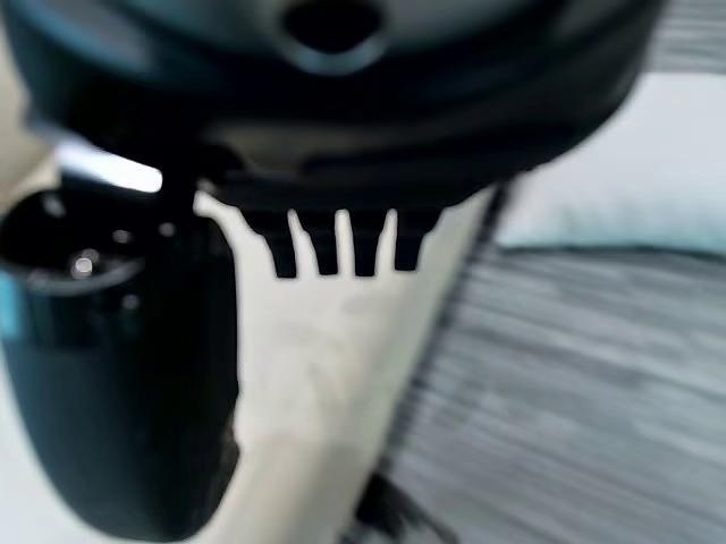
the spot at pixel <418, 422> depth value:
23.4 in
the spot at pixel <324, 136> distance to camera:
2.2 in
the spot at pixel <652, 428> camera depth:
19.9 in
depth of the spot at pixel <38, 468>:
11.3 in
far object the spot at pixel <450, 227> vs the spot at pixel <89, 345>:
The spot at pixel <450, 227>
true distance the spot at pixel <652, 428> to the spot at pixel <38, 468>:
29.1 in
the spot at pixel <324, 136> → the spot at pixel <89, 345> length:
2.4 in
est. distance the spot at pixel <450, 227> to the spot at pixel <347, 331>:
10.6 in
